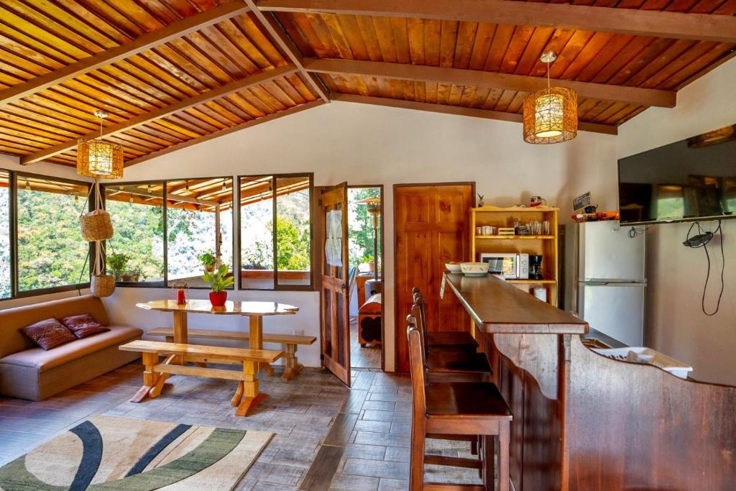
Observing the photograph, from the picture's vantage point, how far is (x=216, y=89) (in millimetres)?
3764

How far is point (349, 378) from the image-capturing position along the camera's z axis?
3.90m

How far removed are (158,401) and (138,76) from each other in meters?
3.11

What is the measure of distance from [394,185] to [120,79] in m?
2.90

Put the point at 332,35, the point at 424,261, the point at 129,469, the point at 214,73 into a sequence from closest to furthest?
the point at 129,469 < the point at 332,35 < the point at 214,73 < the point at 424,261

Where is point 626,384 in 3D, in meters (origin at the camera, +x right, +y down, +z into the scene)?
(0.84, 0.45, 1.16)

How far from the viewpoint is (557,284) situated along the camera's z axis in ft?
12.3

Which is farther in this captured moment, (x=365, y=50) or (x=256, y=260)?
(x=256, y=260)

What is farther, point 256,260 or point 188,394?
point 256,260

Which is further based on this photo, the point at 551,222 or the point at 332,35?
the point at 551,222

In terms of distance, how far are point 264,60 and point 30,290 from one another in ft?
13.3

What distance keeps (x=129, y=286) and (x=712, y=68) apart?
6.66 m

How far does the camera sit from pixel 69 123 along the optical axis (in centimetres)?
389

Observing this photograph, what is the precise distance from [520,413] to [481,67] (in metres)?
2.71

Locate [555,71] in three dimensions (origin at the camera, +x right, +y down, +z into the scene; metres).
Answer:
(1.55, -1.44, 2.98)

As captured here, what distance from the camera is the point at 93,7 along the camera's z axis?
2.40 meters

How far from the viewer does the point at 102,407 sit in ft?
11.3

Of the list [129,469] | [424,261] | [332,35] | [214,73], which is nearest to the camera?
[129,469]

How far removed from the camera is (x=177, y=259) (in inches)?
197

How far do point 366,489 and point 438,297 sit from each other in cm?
236

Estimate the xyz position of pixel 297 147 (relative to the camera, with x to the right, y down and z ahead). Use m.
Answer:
(-0.90, -1.25, 4.60)

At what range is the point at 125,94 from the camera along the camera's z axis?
11.6 feet

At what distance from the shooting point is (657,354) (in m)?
1.61
